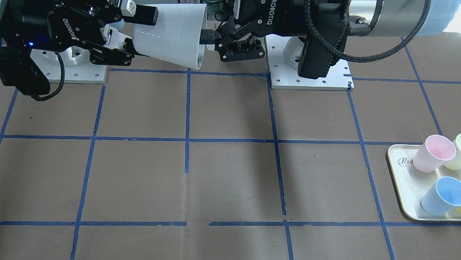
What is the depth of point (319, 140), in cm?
98.7
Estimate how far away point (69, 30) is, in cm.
45.5
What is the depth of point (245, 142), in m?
0.979
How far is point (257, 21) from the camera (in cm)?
42.5
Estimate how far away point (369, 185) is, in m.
0.928
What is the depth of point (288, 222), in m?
0.866
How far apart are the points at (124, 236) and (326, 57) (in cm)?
61.5
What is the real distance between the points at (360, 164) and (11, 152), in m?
0.908
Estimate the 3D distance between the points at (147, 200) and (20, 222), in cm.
29.3
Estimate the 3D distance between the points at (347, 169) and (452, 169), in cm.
27.6
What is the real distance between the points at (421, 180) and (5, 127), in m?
1.104
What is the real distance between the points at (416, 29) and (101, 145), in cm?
75.5
